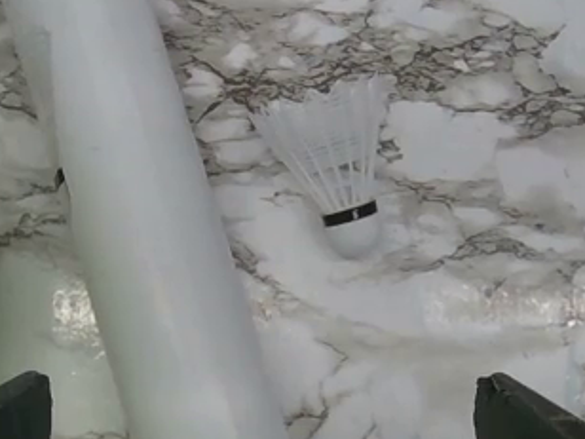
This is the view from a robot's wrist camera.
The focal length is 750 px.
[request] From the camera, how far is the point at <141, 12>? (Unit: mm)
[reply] 332 mm from the camera.
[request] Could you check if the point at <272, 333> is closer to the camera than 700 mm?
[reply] yep
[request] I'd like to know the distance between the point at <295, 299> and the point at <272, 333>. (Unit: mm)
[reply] Around 20 mm.
